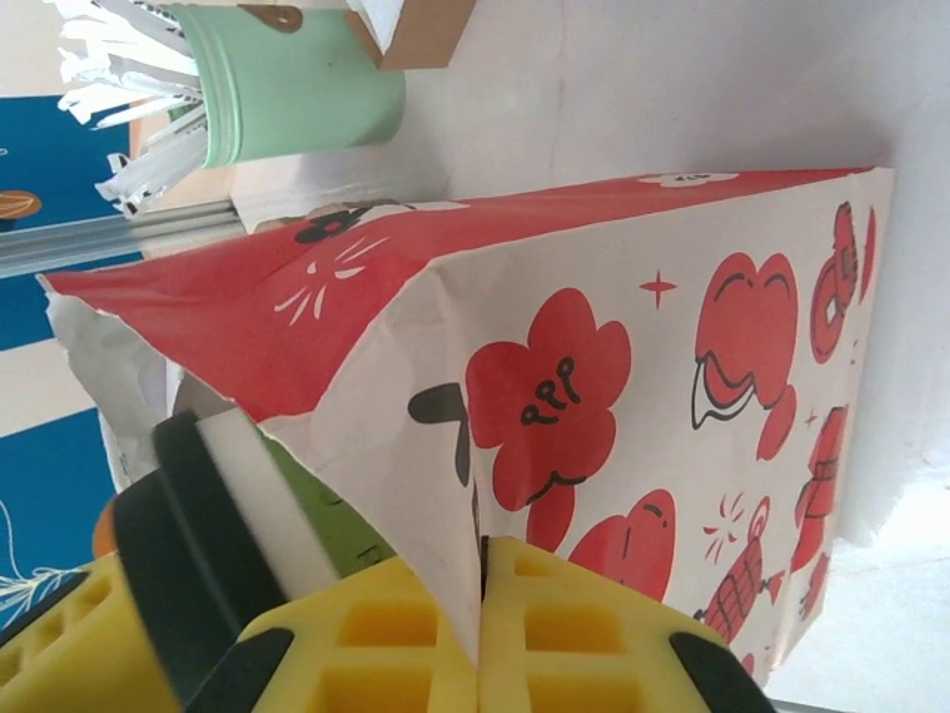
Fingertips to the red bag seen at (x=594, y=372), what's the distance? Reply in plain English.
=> Distance from the claw tips to the red bag seen at (x=594, y=372) is estimated at 1.7 in.
